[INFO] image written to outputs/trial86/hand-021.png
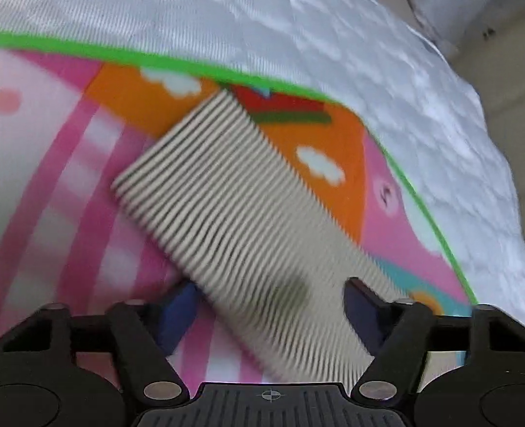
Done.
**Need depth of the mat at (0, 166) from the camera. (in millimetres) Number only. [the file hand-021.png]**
108

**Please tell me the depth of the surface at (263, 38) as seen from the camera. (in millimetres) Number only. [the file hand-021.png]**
263

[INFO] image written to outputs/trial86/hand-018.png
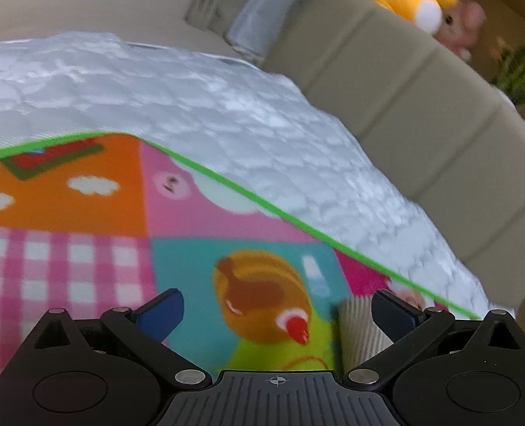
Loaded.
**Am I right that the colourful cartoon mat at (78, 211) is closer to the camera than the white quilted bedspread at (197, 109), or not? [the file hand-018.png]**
yes

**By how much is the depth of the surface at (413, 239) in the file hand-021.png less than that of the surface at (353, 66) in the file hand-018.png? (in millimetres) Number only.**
320

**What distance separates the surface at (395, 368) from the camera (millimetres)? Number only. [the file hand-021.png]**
68

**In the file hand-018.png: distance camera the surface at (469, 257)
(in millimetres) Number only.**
502

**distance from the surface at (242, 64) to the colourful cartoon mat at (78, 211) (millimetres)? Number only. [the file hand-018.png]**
570

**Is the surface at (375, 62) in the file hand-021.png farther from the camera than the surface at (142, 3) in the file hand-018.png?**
no

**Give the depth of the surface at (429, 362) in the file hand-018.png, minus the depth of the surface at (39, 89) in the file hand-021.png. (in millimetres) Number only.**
-70

